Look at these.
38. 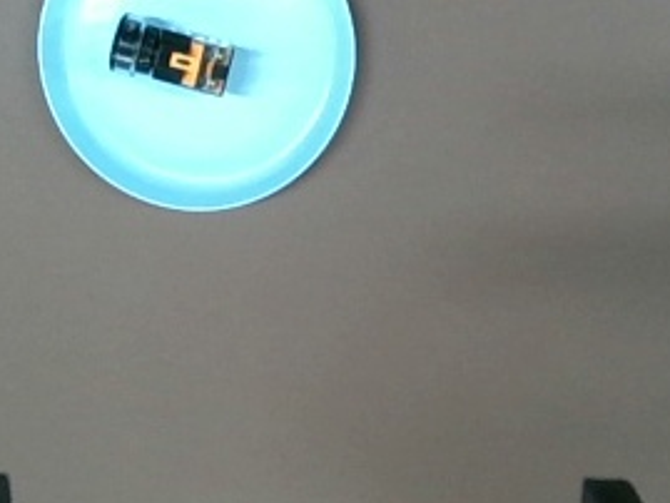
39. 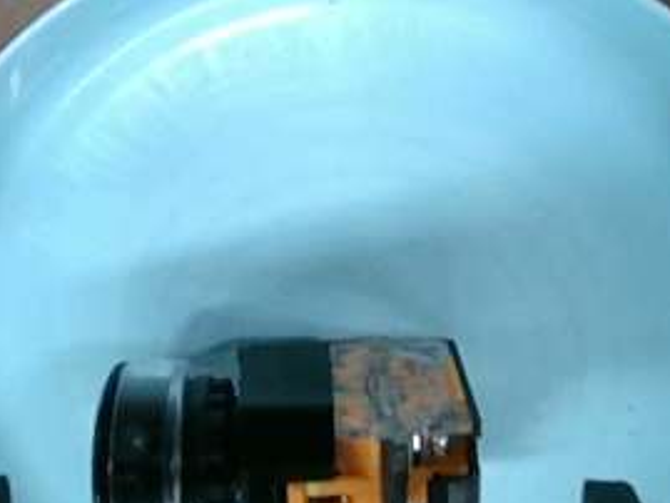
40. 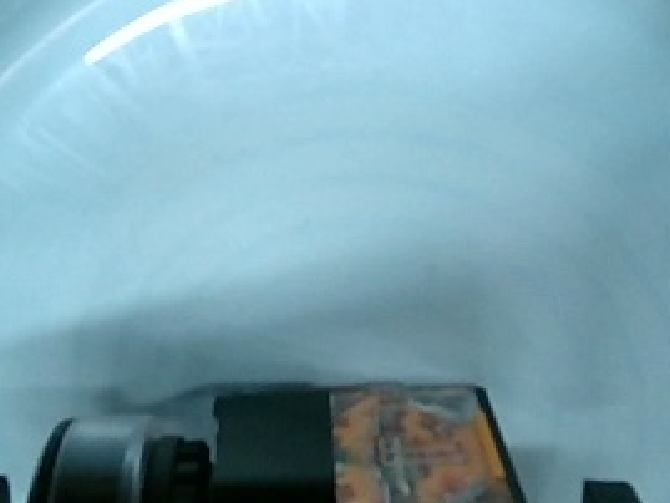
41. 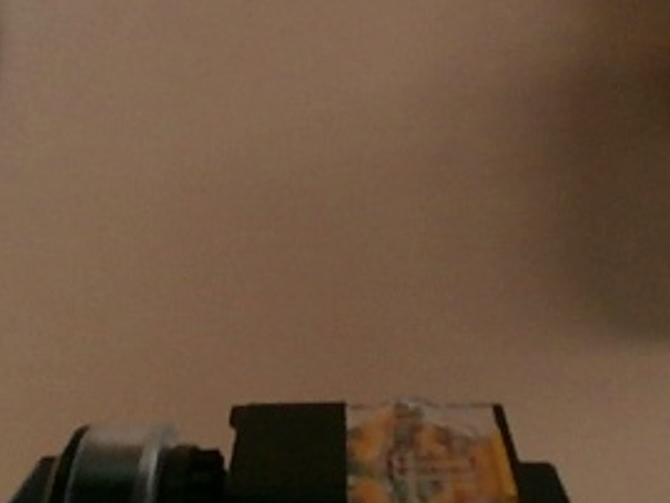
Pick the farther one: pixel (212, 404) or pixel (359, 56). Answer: Pixel (212, 404).
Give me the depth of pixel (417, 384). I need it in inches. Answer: 20.6 inches.
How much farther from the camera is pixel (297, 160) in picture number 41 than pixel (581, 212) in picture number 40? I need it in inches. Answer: 13.0 inches.
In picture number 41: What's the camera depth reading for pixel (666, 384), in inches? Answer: 21.0 inches.
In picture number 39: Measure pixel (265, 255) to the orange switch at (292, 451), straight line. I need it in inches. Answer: 1.6 inches.
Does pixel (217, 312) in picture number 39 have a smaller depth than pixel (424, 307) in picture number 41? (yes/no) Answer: Yes.
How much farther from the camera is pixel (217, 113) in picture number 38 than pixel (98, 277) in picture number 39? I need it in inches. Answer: 15.0 inches.
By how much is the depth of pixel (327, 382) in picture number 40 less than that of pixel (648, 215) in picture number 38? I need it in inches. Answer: 16.6 inches.
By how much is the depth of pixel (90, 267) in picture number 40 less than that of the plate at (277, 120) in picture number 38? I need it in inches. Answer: 16.6 inches.
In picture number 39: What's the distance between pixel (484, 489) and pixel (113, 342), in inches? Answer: 3.2 inches.
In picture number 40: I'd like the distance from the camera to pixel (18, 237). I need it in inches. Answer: 6.0 inches.
